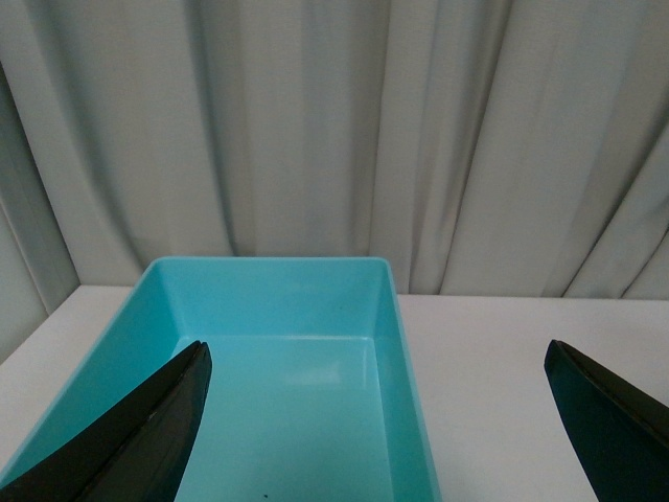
Give me the fingertip distance to the open turquoise bin at <411, 408>. (in centimetres)
18.2

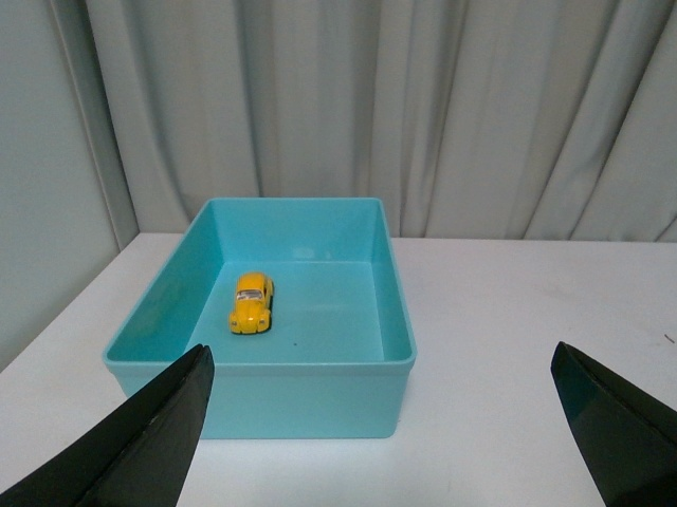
Give me the fingertip distance to the bin at <398, 317>. (in centimetres)
26.6

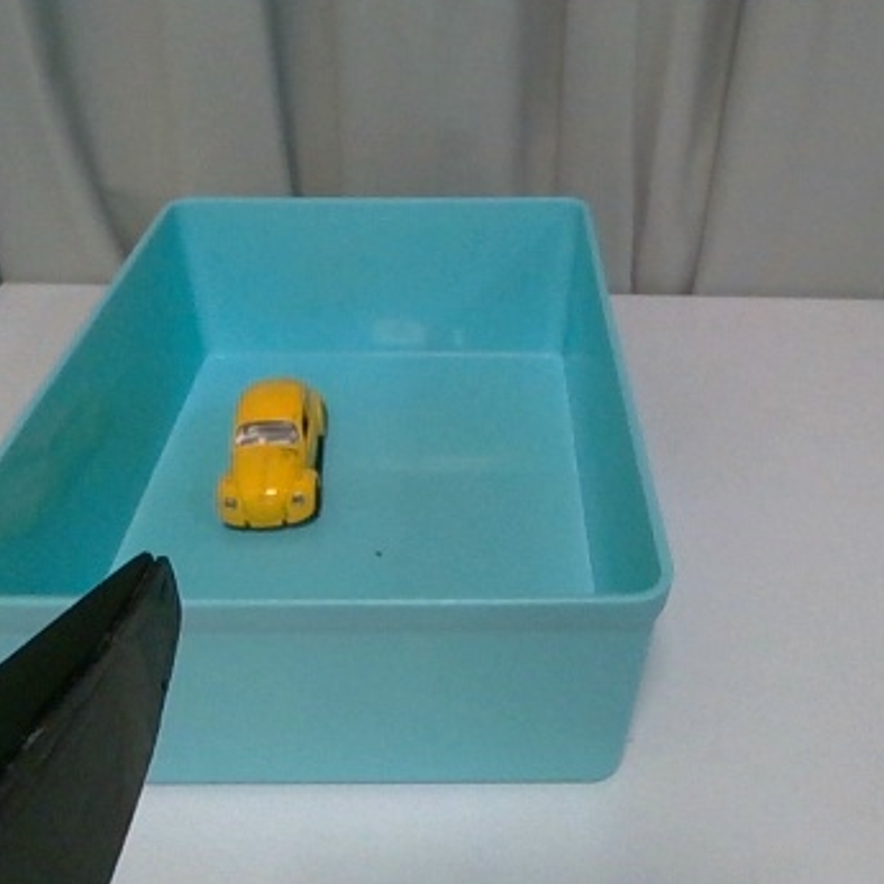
Give me the fingertip distance to the small glossy yellow beetle toy at <272, 452>. (in centimetres)
38.9

